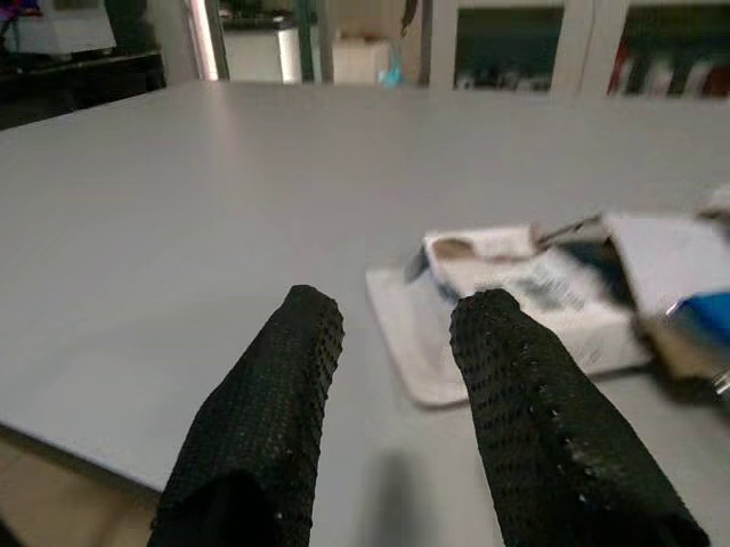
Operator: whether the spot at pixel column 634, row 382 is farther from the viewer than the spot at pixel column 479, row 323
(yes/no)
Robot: Yes
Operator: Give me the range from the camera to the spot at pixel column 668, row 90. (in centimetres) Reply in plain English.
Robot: 105.2 cm or so.
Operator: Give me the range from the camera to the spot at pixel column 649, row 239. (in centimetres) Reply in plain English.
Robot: Maybe 20.4 cm.
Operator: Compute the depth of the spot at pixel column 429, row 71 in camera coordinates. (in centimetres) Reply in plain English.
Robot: Around 114.4 cm.
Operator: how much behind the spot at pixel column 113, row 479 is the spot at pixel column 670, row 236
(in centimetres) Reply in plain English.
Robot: The spot at pixel column 670, row 236 sits 5.1 cm further back.
